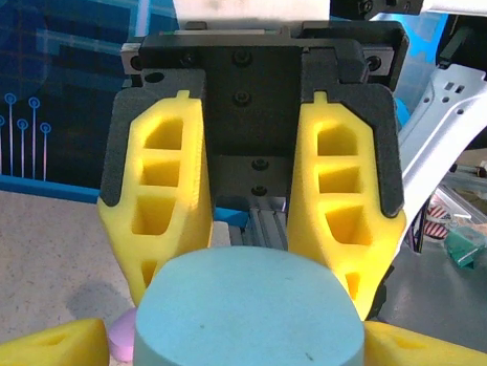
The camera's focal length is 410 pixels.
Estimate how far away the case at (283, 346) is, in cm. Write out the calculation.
Physical size: about 3.5 cm
Edges: (135, 346), (363, 346)
Apparent size = 363 - 135 = 228 px
Distance = focal length * physical size / apparent size = 410 * 3.5 / 228 = 6.3 cm
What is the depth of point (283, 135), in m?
0.147
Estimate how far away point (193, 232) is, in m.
0.107
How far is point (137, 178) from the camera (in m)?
0.106
